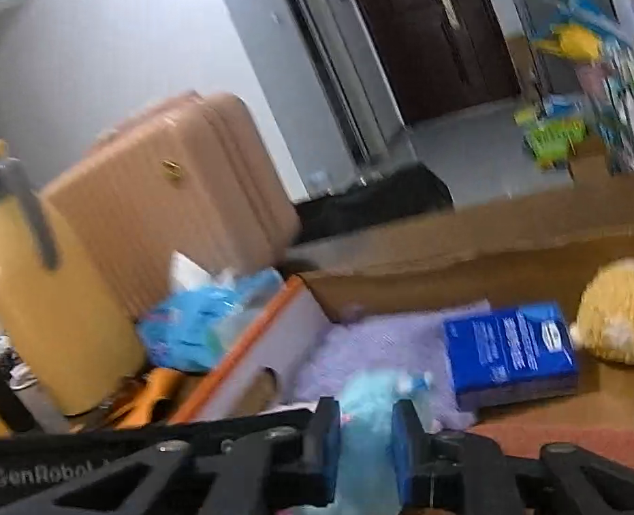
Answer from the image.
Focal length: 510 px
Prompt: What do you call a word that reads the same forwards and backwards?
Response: A palindrome

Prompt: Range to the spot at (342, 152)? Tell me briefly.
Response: Close to 3.55 m.

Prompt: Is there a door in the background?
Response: Yes, there is a dark door in the background.

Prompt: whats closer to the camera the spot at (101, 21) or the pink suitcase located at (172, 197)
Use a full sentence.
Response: It looks like the pink suitcase located at (172, 197) is nearer.

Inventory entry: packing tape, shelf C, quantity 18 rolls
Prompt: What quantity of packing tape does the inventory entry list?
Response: 18 rolls

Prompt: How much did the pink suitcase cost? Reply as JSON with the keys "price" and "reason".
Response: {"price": null, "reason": "The photo doesn't show what the suitcase cost."}

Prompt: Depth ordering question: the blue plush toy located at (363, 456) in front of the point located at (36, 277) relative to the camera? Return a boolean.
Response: true

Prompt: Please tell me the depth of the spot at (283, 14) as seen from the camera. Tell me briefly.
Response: 3.16 m.

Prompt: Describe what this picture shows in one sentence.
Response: A black robotic gripper is over a cardboard box holding soft items and a blue package, with suitcases and a dark door in the room behind.

